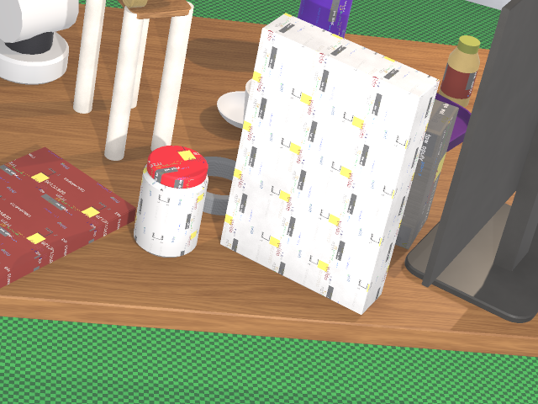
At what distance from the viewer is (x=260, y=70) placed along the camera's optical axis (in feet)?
5.665

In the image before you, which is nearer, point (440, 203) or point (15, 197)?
point (15, 197)

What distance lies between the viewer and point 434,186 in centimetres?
193.8

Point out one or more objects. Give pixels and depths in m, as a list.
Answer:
- jar (171, 201): 1.774 m

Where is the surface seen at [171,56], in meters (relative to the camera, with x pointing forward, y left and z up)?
(1.923, 0.120, 0.178)

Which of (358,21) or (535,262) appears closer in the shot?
(535,262)

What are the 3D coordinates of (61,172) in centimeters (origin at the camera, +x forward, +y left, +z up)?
(189.8, 25.1, 3.6)

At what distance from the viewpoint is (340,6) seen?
2188 millimetres

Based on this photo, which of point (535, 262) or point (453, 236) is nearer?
point (453, 236)

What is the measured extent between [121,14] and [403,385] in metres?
1.053

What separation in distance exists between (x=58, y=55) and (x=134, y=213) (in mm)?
329

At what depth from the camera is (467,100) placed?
7.346 ft

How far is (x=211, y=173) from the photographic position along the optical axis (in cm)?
198.1

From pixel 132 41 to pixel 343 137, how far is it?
0.322 meters

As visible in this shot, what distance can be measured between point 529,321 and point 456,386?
119.3 cm

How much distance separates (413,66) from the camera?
2.314 meters

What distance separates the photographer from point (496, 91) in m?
1.572

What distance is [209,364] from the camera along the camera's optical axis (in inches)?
115.94
